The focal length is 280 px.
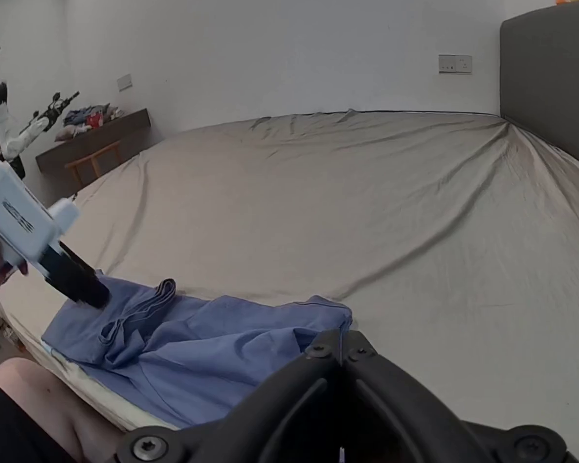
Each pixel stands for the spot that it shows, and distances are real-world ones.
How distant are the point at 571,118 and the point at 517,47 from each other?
505 mm

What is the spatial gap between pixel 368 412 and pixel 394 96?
1.465 meters

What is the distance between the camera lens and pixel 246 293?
1.213 ft

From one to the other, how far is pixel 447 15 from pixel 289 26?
80.8cm

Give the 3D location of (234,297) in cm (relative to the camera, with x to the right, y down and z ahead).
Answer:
(-6.9, 8.1, 33.5)

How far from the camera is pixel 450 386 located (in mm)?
201

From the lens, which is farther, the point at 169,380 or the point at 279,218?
the point at 279,218

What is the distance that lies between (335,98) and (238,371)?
140.5cm

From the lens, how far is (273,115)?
1503 mm

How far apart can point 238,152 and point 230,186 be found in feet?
1.038

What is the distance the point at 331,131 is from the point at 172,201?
2.148ft

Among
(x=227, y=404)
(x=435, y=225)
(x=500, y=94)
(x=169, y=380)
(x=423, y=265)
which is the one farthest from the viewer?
(x=500, y=94)

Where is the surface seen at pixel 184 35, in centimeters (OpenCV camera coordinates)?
(-70.7, -117.1, 137.7)

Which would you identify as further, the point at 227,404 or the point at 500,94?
the point at 500,94

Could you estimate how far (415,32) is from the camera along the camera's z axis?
39.68 inches

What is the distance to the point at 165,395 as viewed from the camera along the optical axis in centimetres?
23.9

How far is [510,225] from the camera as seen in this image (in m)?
0.358

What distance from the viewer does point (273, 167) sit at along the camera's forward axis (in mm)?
773

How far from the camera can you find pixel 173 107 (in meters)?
1.679

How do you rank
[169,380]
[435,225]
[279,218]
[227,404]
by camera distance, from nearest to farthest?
[227,404] < [169,380] < [435,225] < [279,218]

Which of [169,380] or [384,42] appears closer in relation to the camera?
[169,380]

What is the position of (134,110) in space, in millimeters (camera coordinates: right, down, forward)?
(-1214, -871, 1796)

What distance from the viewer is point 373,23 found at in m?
1.057
